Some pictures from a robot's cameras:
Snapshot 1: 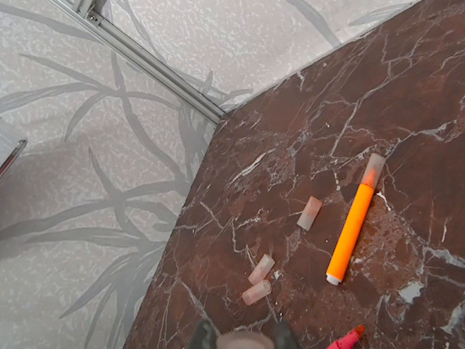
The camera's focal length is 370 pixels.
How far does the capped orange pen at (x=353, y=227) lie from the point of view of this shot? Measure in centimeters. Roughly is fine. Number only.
38
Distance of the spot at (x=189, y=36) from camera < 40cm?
nope
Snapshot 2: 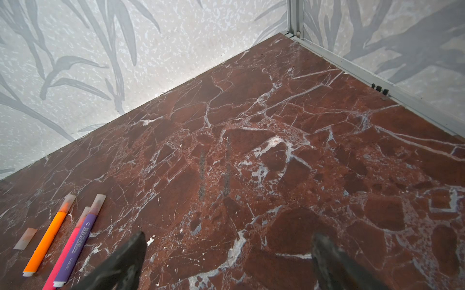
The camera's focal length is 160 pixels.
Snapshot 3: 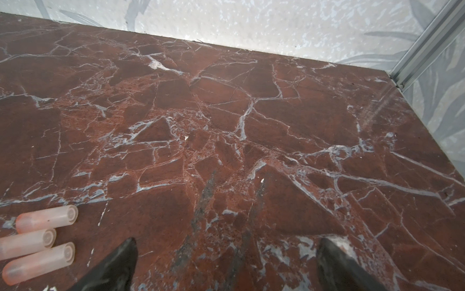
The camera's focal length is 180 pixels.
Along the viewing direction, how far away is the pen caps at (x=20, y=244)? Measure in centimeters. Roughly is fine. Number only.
13
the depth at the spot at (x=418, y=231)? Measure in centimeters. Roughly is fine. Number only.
18
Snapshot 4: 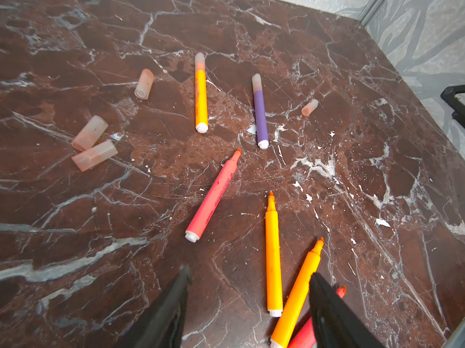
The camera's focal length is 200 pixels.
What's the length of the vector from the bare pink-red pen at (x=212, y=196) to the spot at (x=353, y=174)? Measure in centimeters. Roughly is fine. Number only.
25
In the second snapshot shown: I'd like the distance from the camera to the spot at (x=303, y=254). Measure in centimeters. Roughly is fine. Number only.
17
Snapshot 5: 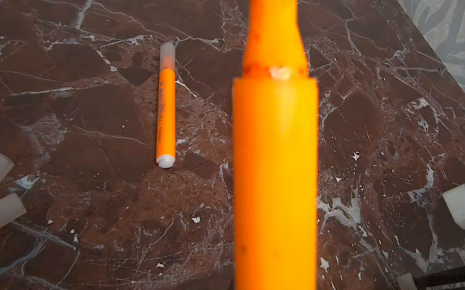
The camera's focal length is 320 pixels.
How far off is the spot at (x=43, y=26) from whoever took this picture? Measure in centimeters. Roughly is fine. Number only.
32
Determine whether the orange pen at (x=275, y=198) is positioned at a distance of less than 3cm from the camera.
nope
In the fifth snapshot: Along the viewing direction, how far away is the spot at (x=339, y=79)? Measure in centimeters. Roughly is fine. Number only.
45
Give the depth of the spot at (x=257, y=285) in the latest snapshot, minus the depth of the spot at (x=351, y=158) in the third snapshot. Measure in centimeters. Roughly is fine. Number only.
-17
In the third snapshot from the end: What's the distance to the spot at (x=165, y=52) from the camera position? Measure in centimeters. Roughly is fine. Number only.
33
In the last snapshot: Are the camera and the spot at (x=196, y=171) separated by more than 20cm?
yep
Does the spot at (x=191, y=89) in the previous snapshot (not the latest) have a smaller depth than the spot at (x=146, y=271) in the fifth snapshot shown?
nope
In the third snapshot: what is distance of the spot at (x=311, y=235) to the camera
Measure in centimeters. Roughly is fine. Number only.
17
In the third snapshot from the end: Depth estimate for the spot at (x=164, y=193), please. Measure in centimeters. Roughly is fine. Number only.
18
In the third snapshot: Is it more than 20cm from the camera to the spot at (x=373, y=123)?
yep
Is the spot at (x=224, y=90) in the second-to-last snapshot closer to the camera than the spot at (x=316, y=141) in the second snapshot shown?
nope
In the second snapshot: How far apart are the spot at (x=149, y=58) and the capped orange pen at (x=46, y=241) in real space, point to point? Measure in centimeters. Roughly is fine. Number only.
45
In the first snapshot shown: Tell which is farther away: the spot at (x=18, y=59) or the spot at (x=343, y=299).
spot at (x=18, y=59)
